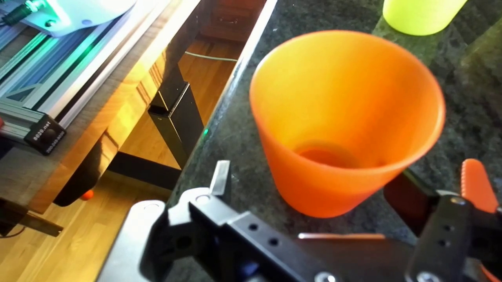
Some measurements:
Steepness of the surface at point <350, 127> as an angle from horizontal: 84 degrees
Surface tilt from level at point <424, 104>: 80 degrees
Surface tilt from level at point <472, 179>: 5 degrees
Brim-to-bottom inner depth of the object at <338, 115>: 8.3cm
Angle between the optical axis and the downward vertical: 33 degrees
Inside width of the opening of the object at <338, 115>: 7.0cm
